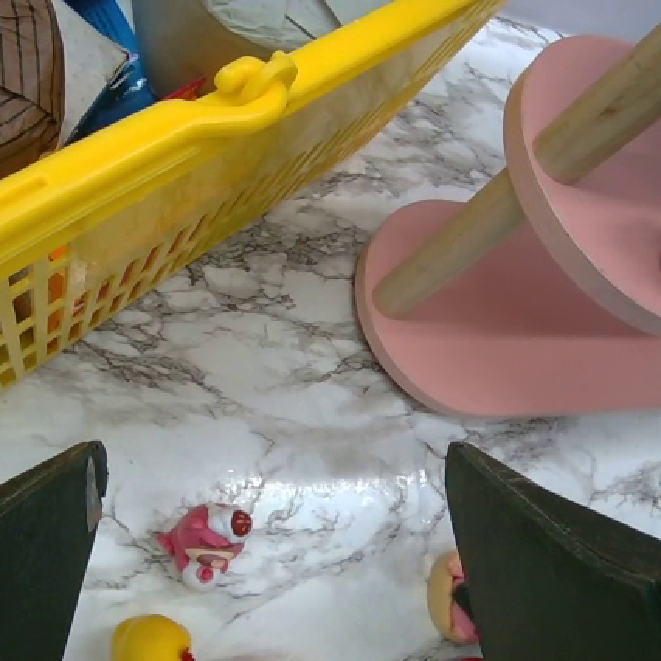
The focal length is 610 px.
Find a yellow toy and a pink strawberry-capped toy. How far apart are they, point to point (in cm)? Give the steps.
Yellow toy: pixel (151, 644), depth ~ 29.7 cm
Pink strawberry-capped toy: pixel (207, 539), depth ~ 31.9 cm
Difference across the image ~ 5.2 cm
Depth difference = 31.9 - 29.7 = 2.2 cm
Distance = sqrt(difference across the image**2 + depth difference**2) = sqrt(5.2**2 + 2.2**2) = 5.6 cm
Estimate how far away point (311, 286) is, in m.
0.452
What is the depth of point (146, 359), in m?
0.391
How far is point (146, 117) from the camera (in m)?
0.160
